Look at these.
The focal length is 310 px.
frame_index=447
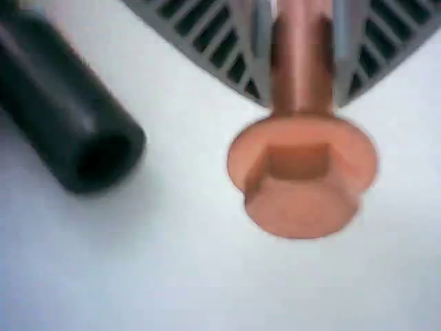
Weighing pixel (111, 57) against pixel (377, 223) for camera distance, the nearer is pixel (111, 57).
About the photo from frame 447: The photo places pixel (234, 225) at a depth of 18.7 cm.
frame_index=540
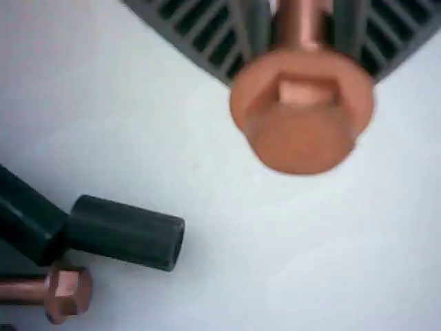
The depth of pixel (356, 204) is 25.3 cm.
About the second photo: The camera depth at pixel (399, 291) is 26.5 cm.
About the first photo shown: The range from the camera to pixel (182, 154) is 16.6 cm.
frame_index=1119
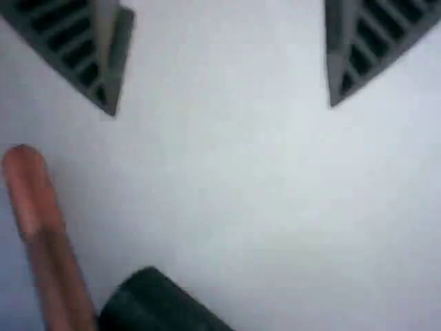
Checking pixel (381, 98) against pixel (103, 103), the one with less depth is pixel (103, 103).
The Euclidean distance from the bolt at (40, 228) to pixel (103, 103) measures 10.9 cm.
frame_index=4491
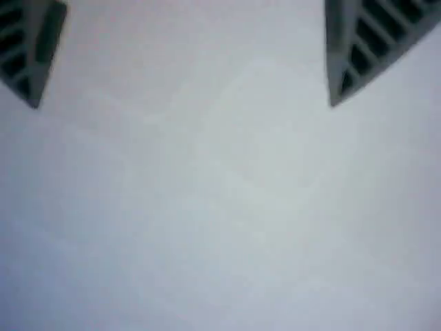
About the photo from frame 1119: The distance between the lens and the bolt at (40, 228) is 16.2 cm.
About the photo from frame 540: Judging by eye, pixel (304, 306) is 27.5 cm from the camera.
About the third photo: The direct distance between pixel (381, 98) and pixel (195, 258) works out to 15.5 cm.
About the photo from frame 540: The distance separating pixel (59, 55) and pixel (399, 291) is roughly 34.0 cm.
